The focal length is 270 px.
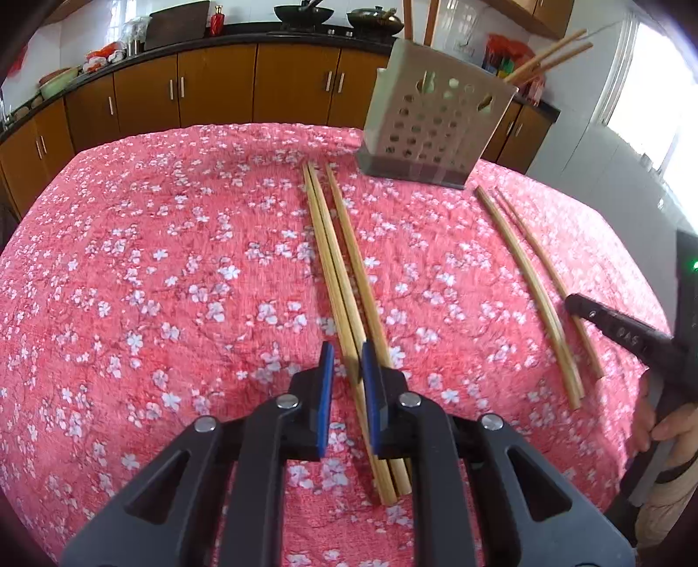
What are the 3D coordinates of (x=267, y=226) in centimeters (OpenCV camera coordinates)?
(-5.7, -4.1, 18.0)

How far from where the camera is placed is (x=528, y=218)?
11.37 inches

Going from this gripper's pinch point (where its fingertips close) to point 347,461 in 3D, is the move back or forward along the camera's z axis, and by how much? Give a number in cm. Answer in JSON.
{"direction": "back", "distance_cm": 2.9}

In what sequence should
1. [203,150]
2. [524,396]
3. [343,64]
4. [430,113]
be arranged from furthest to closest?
[343,64], [203,150], [430,113], [524,396]

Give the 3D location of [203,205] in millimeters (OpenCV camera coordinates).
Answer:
(-114, -63, 183)

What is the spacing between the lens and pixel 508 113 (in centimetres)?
118.2

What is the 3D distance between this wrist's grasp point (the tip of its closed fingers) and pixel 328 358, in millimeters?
28

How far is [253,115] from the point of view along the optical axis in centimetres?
104.2

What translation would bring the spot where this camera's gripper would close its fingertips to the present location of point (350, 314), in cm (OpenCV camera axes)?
(0.2, -1.9, 1.5)

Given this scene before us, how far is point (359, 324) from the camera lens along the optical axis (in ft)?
0.47

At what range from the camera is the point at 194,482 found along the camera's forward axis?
1.60 inches

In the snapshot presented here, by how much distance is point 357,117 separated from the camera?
117.1 cm

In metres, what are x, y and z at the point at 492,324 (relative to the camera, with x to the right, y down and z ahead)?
(0.100, 0.028, 0.165)

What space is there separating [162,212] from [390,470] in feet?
0.76

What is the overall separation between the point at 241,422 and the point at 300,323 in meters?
0.07

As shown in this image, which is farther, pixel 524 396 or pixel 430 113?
pixel 430 113

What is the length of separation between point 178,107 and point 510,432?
147.3 cm

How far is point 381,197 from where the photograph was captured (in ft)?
0.75

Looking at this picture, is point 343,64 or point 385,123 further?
point 343,64

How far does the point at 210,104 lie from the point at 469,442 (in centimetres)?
141.3

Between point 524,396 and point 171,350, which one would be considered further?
point 524,396

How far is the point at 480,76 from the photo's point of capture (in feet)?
0.54

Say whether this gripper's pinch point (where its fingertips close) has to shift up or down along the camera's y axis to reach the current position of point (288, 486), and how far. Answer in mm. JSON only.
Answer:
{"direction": "down", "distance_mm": 52}

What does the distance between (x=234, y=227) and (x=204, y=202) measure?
0.145ft

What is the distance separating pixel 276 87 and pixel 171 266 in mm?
1228

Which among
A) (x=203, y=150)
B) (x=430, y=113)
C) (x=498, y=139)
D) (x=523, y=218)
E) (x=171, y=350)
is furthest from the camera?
(x=498, y=139)

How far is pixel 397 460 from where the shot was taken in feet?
0.33
